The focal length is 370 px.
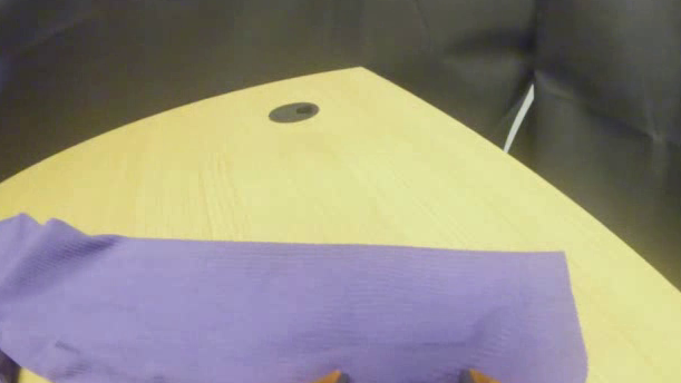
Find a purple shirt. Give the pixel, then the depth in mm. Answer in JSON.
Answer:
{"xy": [261, 333], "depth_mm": 146}

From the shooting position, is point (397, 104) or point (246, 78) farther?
point (246, 78)

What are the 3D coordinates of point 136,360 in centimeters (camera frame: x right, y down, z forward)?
(-10.5, 8.6, 13.7)

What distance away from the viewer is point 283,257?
18.6 centimetres

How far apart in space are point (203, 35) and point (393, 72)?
0.298 metres

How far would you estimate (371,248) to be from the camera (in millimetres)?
189

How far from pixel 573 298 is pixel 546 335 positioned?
29 millimetres

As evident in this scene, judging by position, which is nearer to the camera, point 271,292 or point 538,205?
point 271,292

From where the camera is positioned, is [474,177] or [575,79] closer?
[474,177]

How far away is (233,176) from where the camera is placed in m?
0.279

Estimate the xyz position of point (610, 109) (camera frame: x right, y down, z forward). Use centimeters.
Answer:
(33.4, -13.6, 35.5)

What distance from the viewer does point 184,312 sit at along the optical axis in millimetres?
161

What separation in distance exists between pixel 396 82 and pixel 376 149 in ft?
1.051

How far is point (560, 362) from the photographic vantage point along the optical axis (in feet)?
0.382

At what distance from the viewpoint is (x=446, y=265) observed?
6.80 inches

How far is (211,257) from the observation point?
192 mm

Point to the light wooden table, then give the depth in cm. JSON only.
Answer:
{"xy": [350, 166], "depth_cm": 26.6}

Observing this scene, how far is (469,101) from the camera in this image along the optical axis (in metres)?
0.564

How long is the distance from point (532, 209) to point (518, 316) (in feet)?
0.294
